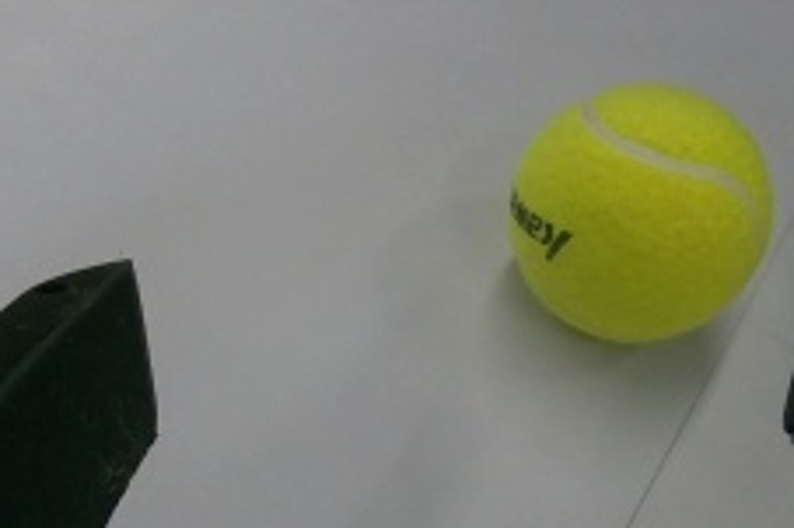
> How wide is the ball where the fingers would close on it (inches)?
Approximately 2.4 in.
